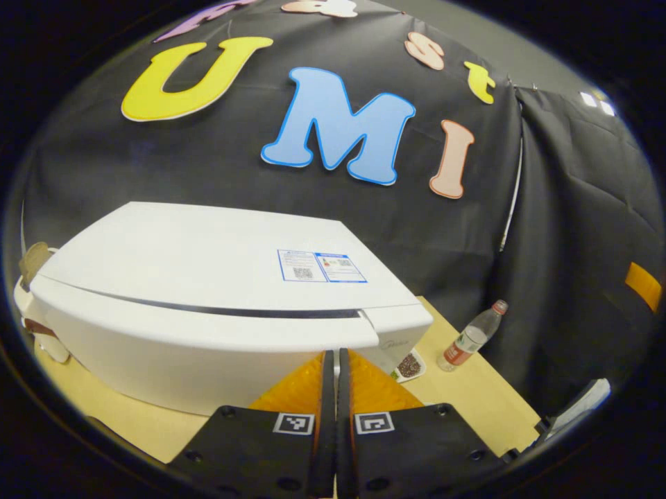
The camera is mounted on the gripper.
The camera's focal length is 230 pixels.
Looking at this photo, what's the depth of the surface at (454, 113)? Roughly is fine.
about 51 centimetres
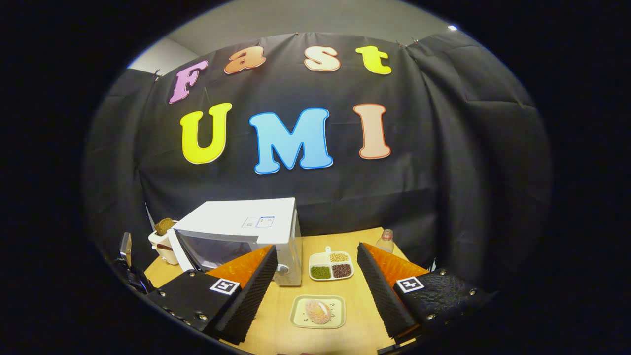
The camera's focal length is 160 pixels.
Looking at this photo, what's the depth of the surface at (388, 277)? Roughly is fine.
about 8 centimetres
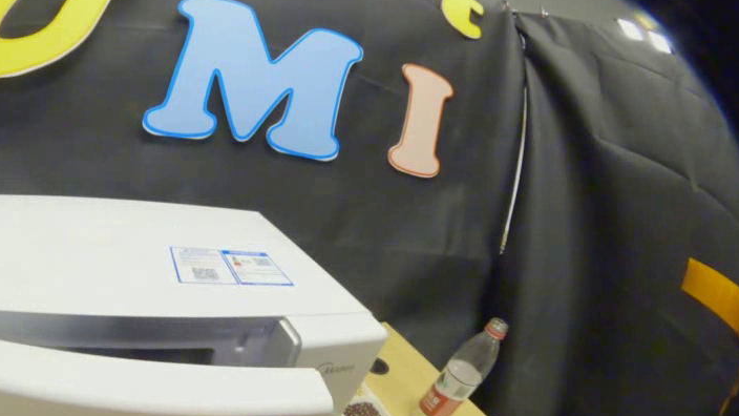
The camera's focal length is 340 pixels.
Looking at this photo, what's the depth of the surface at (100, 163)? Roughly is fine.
about 38 centimetres
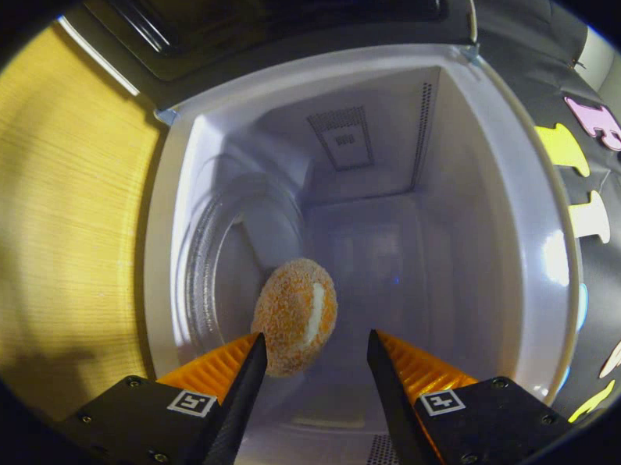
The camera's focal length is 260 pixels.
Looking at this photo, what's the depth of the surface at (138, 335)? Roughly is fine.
about 14 centimetres
